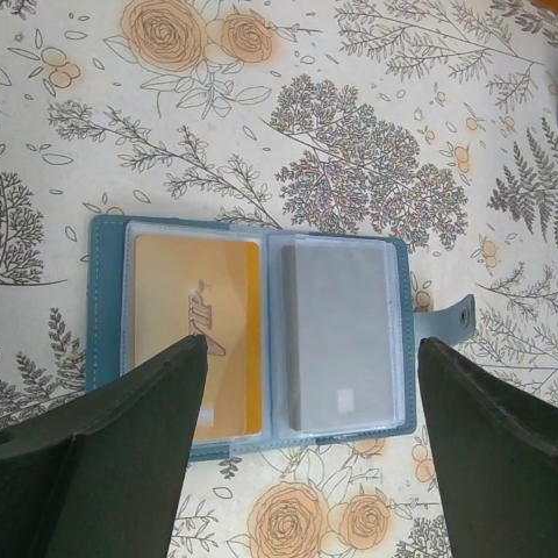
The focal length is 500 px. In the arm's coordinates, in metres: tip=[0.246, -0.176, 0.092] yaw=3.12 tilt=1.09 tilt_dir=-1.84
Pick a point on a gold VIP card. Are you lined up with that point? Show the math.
Gold VIP card: pixel (197, 273)
Going straight down, the gripper lands at: (239, 353)
Gap right in the image ≈ -0.021 m
Gap up in the image ≈ 0.034 m
Image right, in the arm's axes = (cos(yaw), sin(yaw)) = (cos(3.12), sin(3.12)) = (-1.000, 0.022)
Image up, in the arm's axes = (-sin(yaw), cos(yaw)) = (-0.022, -1.000)
Move = gap right * image right + gap up * image up = -0.021 * (-1.000, 0.022) + 0.034 * (-0.022, -1.000) = (0.020, -0.034) m
Target = tip + move = (0.246, -0.176) + (0.020, -0.034) = (0.266, -0.210) m
Distance to move = sqrt(0.020^2 + (-0.034)^2) = 0.039 m
Lined up (within 0.02 m)? 0.039 >= 0.02, so no
